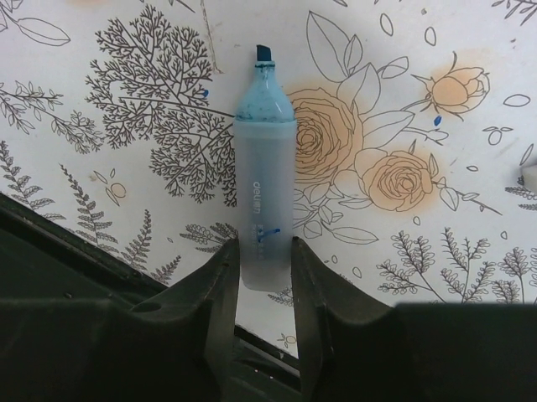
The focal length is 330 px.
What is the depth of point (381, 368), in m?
0.04
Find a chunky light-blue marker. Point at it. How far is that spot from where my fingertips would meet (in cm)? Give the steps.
Where the fingertips would meet: pixel (265, 247), depth ≈ 14.9 cm
Chunky light-blue marker: pixel (265, 121), depth ≈ 11.4 cm
Ahead = object depth − fingertip depth = 11.4 − 14.9 = -3.5 cm
Right of the fingertips ≈ 0.0 cm
Down from the fingertips ≈ -4.8 cm
Distance = √(ahead² + right² + down²) = √((-3.5)² + 0.0² + (-4.8)²) = 5.9 cm
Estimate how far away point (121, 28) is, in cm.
12.1
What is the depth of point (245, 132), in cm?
11.7
